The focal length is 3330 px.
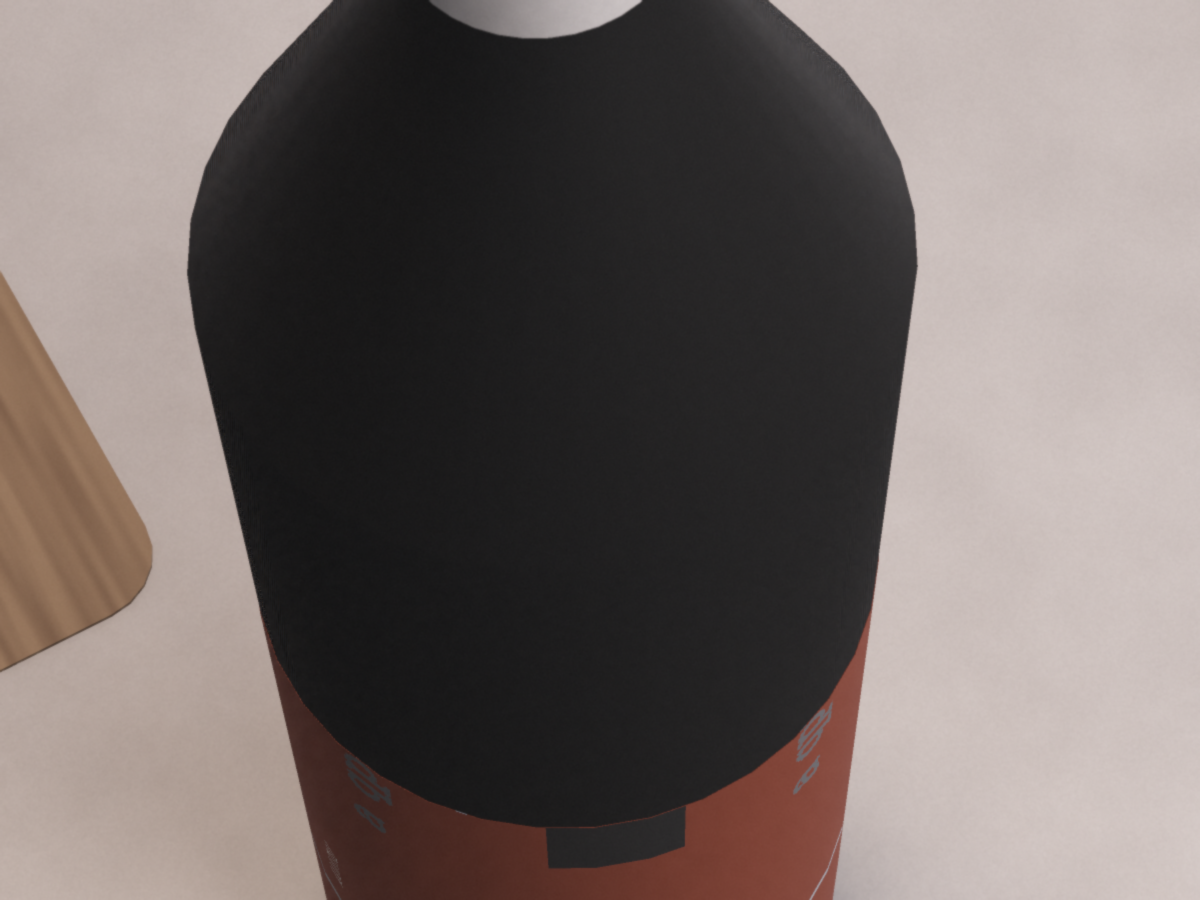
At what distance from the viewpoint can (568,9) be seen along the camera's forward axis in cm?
33.6

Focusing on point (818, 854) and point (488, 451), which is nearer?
point (488, 451)

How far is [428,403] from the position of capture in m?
0.371

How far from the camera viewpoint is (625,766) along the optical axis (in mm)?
432

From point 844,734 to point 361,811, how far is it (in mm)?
71

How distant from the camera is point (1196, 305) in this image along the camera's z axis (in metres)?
0.667

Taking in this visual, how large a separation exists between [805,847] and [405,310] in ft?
0.534

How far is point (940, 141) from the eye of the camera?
68.7 cm

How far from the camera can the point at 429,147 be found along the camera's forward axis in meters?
0.354

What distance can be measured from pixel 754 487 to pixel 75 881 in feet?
0.875

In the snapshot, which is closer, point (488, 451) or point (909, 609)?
point (488, 451)

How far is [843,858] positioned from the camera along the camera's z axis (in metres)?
0.611

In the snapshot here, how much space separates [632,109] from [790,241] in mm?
31

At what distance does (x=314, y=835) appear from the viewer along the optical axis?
525 mm

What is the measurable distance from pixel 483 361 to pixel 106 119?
1.127ft

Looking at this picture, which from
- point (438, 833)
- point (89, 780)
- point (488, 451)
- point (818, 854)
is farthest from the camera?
point (89, 780)

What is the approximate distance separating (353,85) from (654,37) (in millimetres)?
35

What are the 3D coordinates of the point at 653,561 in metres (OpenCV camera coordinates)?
(0.006, 0.013, 0.382)

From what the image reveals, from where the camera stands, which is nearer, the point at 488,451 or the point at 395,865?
the point at 488,451

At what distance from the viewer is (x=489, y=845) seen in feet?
1.498

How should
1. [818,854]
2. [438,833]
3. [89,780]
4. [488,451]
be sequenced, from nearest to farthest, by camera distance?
1. [488,451]
2. [438,833]
3. [818,854]
4. [89,780]

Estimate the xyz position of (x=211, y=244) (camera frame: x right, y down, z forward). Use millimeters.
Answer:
(-46, -24, 394)

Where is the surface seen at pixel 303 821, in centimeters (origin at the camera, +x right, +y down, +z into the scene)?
(-5.5, 6.9, 61.6)
